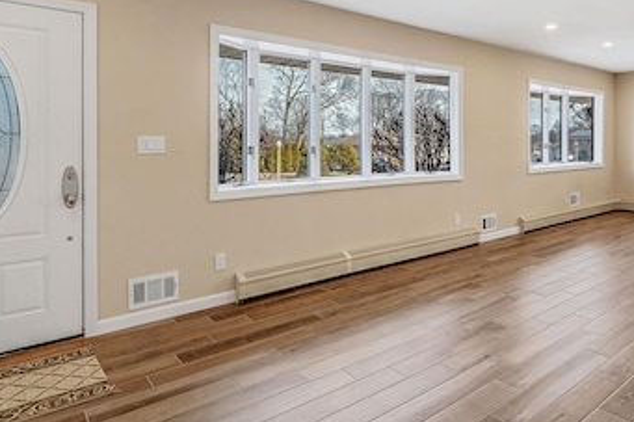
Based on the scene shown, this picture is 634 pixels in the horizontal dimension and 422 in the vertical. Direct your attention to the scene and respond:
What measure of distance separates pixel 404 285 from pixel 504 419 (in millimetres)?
1979

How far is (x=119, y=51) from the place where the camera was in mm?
3313

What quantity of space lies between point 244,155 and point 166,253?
3.20 feet

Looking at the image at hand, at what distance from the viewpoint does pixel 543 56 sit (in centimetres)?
586

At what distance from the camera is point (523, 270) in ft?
14.0

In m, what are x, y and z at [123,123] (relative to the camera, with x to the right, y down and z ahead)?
(-1.26, -0.63, 3.40)

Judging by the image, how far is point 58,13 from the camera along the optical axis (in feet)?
10.3

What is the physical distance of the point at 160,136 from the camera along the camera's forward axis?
3.53 meters

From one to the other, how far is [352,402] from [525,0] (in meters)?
3.39

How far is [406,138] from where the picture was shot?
500 cm

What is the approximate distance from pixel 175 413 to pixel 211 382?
11.2 inches

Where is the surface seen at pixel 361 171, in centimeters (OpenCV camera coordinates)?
(50, -42, 474)

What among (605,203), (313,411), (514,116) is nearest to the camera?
(313,411)

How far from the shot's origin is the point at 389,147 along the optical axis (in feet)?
16.2

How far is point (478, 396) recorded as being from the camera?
2322 millimetres

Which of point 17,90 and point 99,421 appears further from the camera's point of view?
point 17,90

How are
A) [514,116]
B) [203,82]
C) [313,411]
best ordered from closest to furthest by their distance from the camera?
[313,411]
[203,82]
[514,116]

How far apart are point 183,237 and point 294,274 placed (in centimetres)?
95

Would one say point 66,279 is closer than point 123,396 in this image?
No

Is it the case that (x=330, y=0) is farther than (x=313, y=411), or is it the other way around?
(x=330, y=0)

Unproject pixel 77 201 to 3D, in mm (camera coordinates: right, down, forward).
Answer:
(-1473, -104, 3342)

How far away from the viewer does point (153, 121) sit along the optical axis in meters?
3.50

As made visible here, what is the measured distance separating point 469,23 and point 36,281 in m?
4.13
